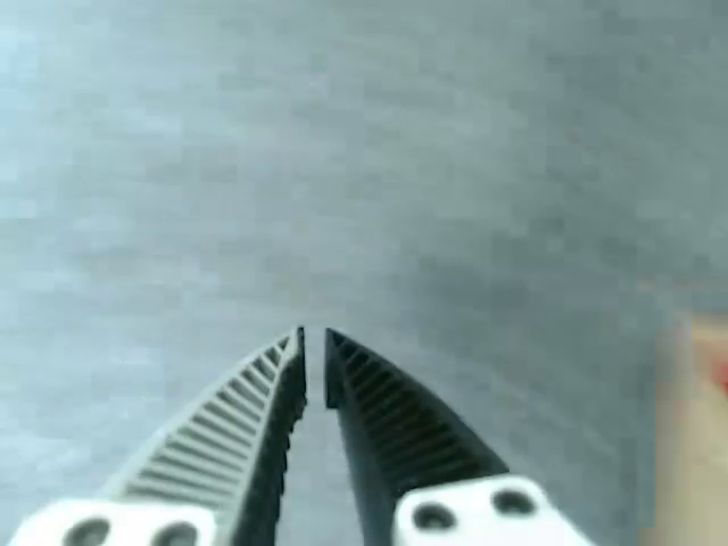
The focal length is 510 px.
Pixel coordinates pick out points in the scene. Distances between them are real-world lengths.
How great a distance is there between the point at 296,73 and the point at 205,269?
0.08m

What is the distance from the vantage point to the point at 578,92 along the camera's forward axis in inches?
7.67

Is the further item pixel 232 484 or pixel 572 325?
pixel 572 325

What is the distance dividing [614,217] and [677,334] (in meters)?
0.05

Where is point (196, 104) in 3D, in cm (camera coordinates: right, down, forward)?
(-6.5, -6.6, 20.1)

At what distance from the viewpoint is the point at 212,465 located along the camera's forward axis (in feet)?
0.28

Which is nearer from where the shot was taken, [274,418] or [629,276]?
[274,418]

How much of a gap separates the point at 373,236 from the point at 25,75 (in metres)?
0.15

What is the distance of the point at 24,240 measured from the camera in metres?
0.20

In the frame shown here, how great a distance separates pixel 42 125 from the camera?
20.3 cm

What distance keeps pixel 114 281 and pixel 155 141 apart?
5.7 centimetres

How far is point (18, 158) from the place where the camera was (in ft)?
0.67

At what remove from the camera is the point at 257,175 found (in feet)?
0.65

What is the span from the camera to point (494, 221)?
0.19 metres

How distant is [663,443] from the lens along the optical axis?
191 millimetres

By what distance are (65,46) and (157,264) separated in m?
0.09

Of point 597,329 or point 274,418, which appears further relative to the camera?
point 597,329

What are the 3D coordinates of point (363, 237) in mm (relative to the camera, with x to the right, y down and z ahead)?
(0, -14, 196)

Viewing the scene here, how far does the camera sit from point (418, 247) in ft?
0.64

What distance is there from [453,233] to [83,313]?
14.8 cm

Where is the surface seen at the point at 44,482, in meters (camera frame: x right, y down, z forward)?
(-0.126, 0.083, 0.203)
